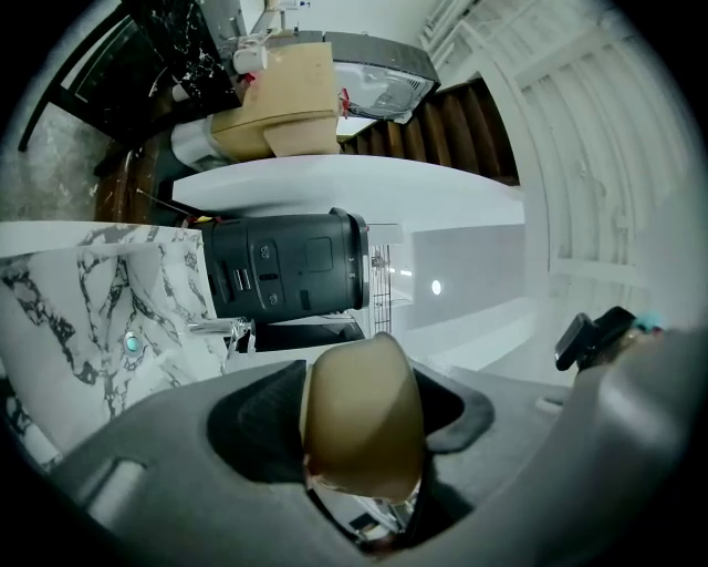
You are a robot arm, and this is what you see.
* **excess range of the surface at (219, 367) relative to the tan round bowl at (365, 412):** 28.1 cm
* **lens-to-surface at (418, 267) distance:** 510.4 cm
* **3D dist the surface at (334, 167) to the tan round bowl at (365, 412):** 78.4 cm
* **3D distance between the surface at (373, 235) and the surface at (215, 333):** 196.6 cm
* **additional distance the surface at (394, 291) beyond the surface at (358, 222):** 468.4 cm
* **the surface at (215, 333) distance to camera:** 30.3 cm
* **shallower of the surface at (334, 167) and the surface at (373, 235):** The surface at (334, 167)
